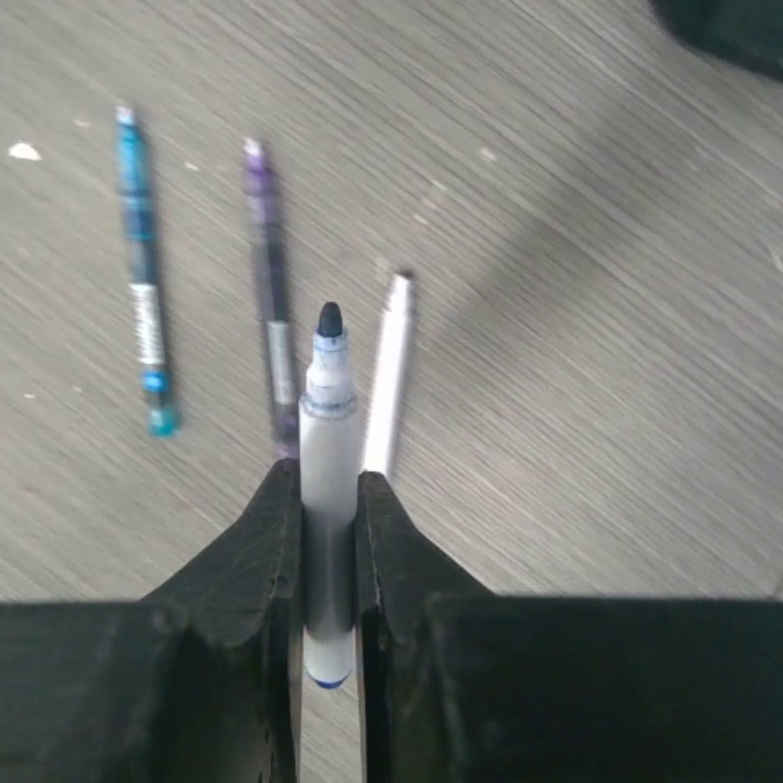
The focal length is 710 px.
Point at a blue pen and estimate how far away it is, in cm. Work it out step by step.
Location: (136, 188)
Edges: (126, 107), (161, 437)
Size in the image = √((161 − 126)² + (437 − 107)²) = 332 px
Physical size ≈ 12.1 cm
Depth = focal length × physical size / size in the image = 710 × 12.1 / 332 = 25.9 cm
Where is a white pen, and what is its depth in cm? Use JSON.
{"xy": [327, 400], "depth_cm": 11.5}
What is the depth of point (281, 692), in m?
0.086
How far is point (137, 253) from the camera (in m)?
0.256
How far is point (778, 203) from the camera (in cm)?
21.3
